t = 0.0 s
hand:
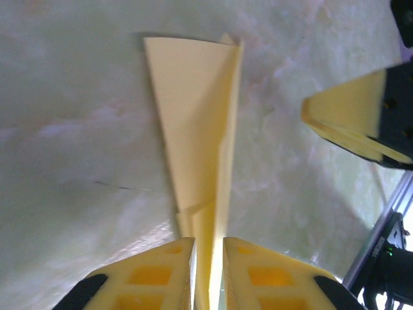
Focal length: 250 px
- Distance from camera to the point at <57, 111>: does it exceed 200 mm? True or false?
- False
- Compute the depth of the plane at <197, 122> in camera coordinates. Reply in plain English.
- The distance from the camera to the plane at <197, 122> comes out to 164 mm.
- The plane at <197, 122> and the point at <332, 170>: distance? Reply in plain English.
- The estimated distance from the point at <332, 170> to the plane at <197, 122> is 191 mm.
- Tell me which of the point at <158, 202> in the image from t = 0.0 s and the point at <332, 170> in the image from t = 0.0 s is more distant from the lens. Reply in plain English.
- Comparing how far the point at <158, 202> in the image from t = 0.0 s and the point at <332, 170> in the image from t = 0.0 s are from the camera, the farther is the point at <332, 170> in the image from t = 0.0 s.
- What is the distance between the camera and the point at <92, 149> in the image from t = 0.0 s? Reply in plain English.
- Seen from the camera, the point at <92, 149> in the image from t = 0.0 s lies at a depth of 124 mm.
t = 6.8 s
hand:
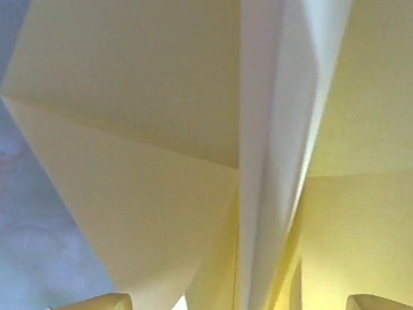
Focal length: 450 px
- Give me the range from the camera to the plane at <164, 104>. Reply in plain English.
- The plane at <164, 104> has a depth from the camera of 106 mm.
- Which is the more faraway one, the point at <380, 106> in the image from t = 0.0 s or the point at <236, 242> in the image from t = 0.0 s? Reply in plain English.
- Between the point at <380, 106> in the image from t = 0.0 s and the point at <236, 242> in the image from t = 0.0 s, the one lying at greater depth is the point at <380, 106> in the image from t = 0.0 s.
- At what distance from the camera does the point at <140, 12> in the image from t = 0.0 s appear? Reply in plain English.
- Seen from the camera, the point at <140, 12> in the image from t = 0.0 s lies at a depth of 141 mm.
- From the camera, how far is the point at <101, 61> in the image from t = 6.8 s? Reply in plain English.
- The scene depth at the point at <101, 61> in the image from t = 6.8 s is 105 mm.
